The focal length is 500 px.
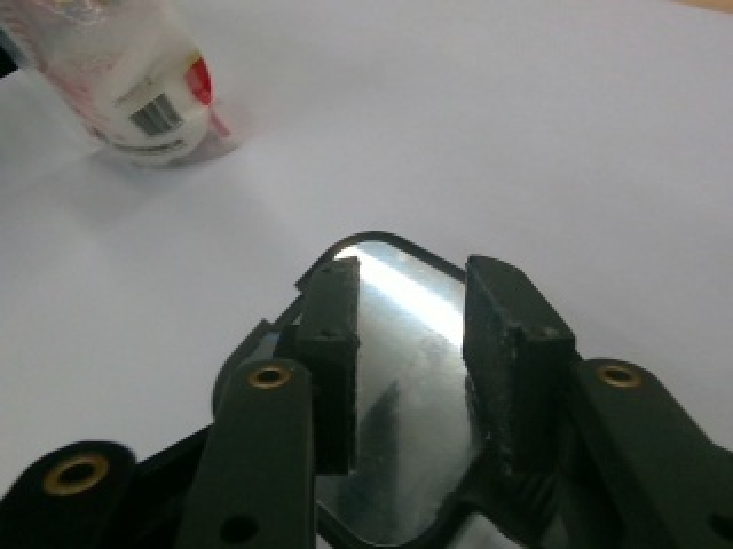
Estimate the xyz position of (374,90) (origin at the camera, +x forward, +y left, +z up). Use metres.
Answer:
(0.328, -0.005, 0.122)

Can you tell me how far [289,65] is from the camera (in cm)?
36.5

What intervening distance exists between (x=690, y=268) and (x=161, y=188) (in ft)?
0.98

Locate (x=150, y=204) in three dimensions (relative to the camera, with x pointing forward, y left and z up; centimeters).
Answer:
(31.6, 13.7, 4.4)

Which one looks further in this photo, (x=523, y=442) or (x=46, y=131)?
(x=46, y=131)

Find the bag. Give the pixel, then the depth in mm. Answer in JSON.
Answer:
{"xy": [120, 78], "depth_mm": 268}

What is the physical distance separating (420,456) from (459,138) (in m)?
0.21

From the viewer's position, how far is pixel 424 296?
0.462 ft

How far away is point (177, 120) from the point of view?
29.0 cm

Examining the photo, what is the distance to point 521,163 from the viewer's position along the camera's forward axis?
0.27 metres

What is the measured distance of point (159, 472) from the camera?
0.209 feet

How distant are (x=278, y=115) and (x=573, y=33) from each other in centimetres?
20.0

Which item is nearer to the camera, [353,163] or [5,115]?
[353,163]

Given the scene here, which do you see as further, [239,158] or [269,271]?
[239,158]

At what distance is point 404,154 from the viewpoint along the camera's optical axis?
291 mm

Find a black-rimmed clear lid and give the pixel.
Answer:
(411,344)

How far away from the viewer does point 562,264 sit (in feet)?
0.75

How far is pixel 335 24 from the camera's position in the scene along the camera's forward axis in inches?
15.09

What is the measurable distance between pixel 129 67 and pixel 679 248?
0.941ft
